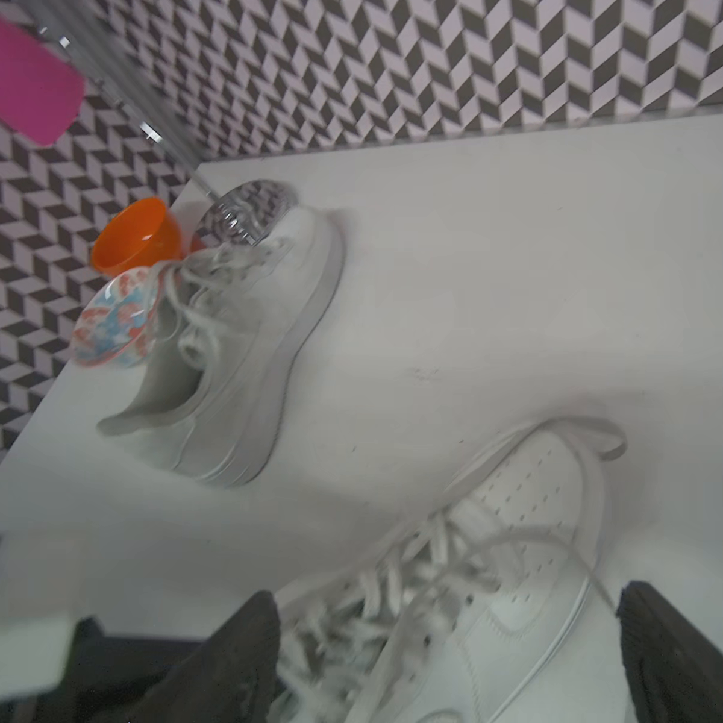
Homework: given the wrist camera view, must the robot's hand move up or down to point directly at the shoe @ column 472, row 638?
A. down
B. up
A. down
Ignoring left-right and up-down, how far ahead of the fingers along the tool axis is the shoe @ column 472, row 638?
A. 6.9cm
B. 12.1cm
A. 6.9cm
Is the shoe @ column 472, row 638 leftwards compared to the claw?
A. No
B. Yes
A. No
